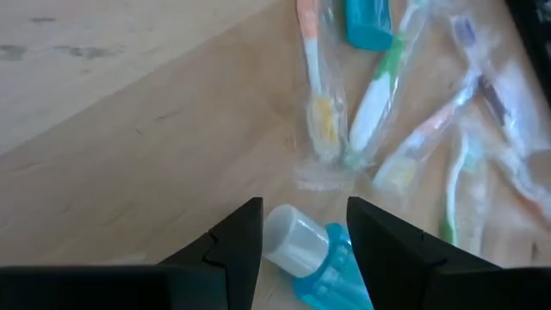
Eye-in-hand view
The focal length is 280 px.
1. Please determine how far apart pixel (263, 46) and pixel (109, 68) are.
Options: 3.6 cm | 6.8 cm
6.8 cm
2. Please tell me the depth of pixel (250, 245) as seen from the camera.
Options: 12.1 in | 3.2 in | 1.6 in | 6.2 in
3.2 in
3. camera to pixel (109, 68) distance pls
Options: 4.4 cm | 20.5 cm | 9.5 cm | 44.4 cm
9.5 cm
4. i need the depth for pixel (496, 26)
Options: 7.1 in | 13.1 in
13.1 in
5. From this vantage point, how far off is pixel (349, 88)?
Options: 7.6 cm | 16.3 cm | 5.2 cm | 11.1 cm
16.3 cm
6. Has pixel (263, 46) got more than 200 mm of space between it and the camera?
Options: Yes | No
No
